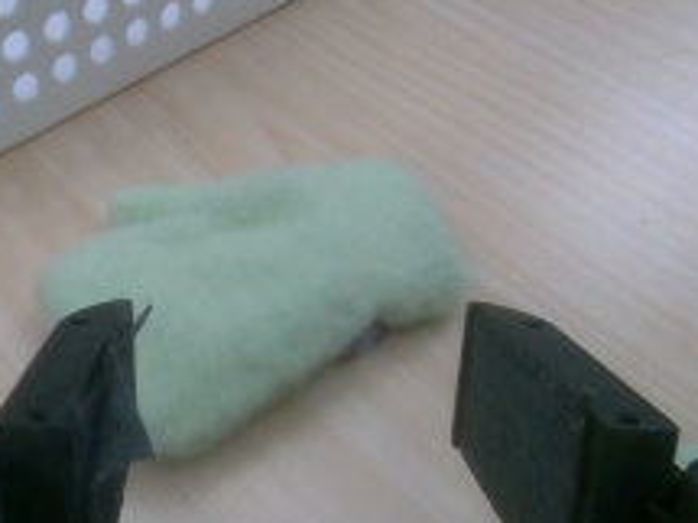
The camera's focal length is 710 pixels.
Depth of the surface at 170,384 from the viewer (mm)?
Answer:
around 169 mm
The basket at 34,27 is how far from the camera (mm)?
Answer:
around 204 mm
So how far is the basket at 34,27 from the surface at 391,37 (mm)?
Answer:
around 143 mm
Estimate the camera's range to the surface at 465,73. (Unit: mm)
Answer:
around 286 mm
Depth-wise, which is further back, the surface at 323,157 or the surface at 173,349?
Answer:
the surface at 323,157
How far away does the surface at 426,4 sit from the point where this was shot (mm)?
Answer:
around 311 mm
